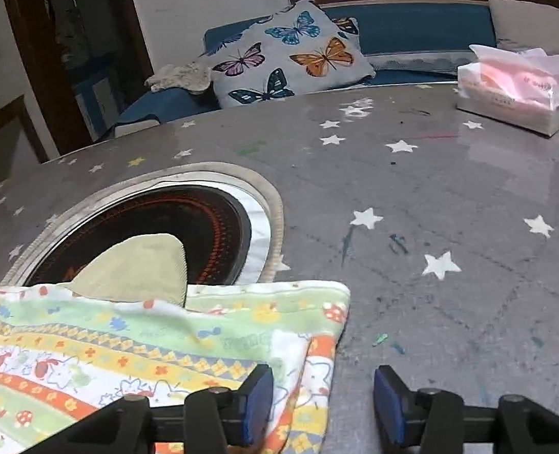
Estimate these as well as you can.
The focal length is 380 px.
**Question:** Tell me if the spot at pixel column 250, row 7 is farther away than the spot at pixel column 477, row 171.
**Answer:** Yes.

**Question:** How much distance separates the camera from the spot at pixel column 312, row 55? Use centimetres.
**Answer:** 141.0

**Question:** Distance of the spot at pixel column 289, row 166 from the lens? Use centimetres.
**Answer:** 35.6

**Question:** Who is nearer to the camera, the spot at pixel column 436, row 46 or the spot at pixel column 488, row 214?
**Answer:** spot at pixel column 488, row 214

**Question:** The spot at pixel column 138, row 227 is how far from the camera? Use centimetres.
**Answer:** 33.8

